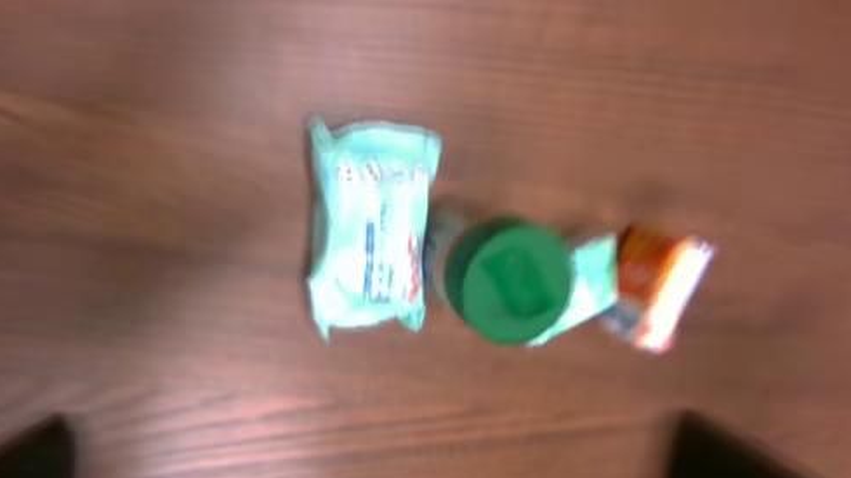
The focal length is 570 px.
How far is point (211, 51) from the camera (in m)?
0.313
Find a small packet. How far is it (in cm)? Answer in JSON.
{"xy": [377, 157], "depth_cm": 32.9}
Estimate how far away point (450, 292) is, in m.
0.303
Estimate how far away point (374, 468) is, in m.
0.402
